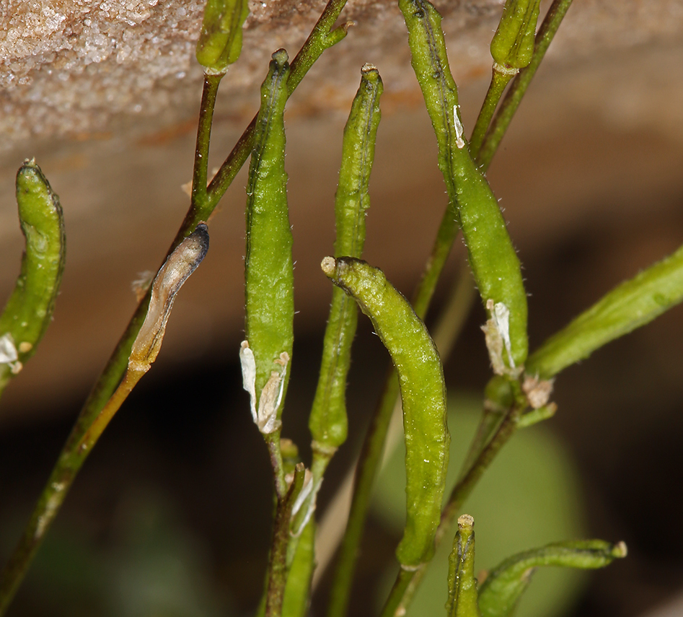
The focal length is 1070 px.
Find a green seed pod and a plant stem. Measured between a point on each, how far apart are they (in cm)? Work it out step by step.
Green seed pod: at (346, 246), depth ≈ 3.1 cm
Plant stem: at (422, 303), depth ≈ 3.5 cm
Gap across the image ≈ 0.3 cm
Depth gap = 3.5 − 3.1 = 0.4 cm
Straight-line distance = √(gap across the image² + depth gap²) = √(0.3² + 0.4²) = 0.5 cm
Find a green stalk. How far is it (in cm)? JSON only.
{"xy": [461, 496], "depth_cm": 3.4}
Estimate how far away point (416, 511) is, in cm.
3.2
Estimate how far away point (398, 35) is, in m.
0.041
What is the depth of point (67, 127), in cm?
4.0
